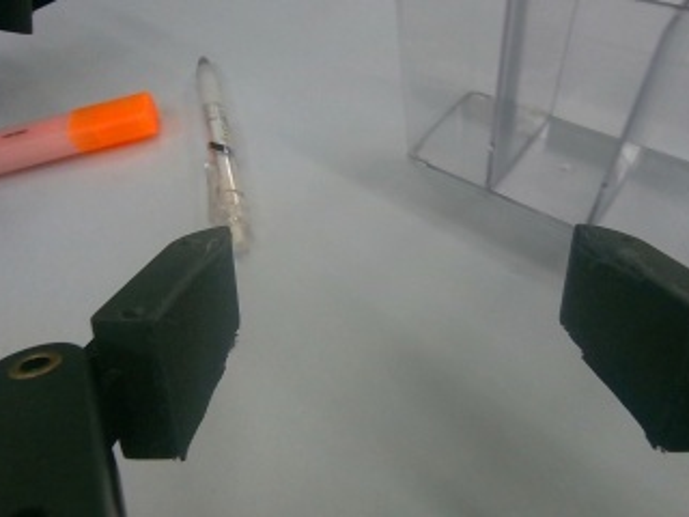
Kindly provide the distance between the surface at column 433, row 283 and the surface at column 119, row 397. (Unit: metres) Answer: Around 0.120 m
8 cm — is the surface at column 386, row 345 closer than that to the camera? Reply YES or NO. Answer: NO
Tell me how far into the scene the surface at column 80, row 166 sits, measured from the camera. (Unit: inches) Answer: Around 9.5 in
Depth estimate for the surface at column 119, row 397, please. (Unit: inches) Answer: Around 2.8 in
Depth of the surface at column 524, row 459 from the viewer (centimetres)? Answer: Around 13.1 cm
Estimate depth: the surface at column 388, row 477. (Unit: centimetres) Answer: Around 13.5 cm
